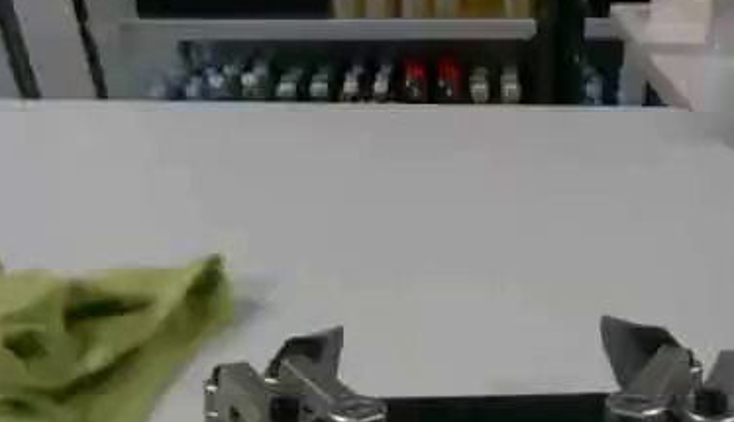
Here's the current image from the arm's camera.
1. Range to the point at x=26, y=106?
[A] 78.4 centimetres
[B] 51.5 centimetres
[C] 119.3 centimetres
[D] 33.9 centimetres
[A] 78.4 centimetres
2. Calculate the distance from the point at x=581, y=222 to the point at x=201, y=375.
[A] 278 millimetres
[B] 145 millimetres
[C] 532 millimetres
[A] 278 millimetres
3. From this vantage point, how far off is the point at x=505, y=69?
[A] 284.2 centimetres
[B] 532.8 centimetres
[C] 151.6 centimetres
[C] 151.6 centimetres
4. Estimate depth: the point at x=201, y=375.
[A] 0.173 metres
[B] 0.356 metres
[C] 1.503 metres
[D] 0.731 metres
[B] 0.356 metres
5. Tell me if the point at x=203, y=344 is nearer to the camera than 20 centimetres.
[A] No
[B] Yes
[A] No
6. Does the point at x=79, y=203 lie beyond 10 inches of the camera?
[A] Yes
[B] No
[A] Yes
